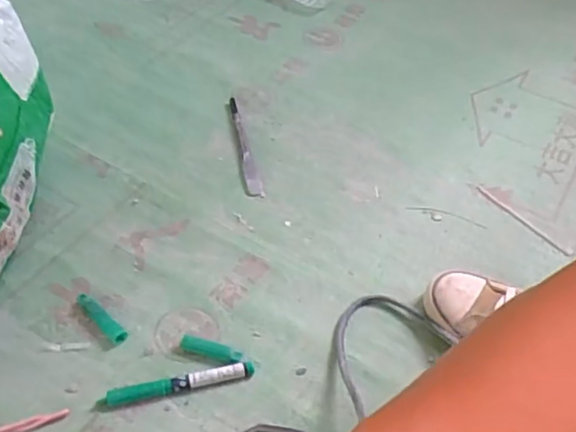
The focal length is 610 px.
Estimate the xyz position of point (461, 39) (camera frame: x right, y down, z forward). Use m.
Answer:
(0.297, -0.303, 1.052)

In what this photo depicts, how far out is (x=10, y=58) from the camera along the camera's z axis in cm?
73.8

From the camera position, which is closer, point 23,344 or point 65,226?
point 23,344

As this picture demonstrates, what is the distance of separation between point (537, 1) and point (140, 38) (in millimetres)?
720

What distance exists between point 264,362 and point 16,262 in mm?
321

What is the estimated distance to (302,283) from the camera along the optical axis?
727mm

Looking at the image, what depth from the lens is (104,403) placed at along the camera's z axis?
0.604 meters

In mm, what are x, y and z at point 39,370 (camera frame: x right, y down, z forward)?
(-258, 160, 638)

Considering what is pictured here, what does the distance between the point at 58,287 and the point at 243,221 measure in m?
0.233

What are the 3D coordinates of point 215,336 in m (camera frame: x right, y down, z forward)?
(-0.079, 0.132, 0.674)

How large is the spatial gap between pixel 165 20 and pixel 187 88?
21.0cm

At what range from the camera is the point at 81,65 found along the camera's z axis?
1003 mm

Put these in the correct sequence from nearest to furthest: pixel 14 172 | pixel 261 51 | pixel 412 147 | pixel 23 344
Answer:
pixel 23 344
pixel 14 172
pixel 412 147
pixel 261 51

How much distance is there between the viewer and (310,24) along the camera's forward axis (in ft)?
3.542

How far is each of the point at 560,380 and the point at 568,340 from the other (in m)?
0.020

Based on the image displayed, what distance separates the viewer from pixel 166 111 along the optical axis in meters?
0.907

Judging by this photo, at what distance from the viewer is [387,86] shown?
0.980 m

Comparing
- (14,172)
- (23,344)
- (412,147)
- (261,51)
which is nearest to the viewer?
(23,344)

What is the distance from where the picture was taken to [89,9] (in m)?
1.102

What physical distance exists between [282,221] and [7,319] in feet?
1.107

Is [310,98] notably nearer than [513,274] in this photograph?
No

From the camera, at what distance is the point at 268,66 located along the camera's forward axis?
1006 millimetres

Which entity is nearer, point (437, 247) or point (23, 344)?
point (23, 344)
